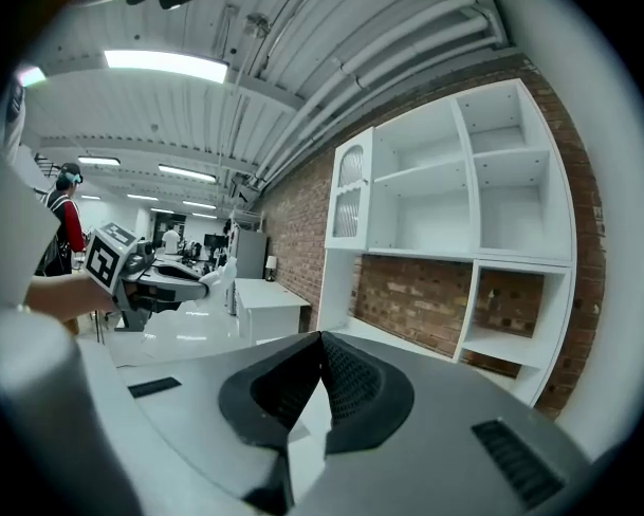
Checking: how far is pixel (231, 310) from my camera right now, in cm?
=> About 255.6 cm
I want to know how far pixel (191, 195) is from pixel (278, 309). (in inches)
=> About 202.9 in
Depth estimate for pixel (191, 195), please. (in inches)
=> About 159.7 in
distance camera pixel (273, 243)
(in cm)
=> About 260.2 cm
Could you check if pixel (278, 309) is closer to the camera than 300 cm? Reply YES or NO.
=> YES
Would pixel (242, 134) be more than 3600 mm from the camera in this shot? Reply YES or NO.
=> NO
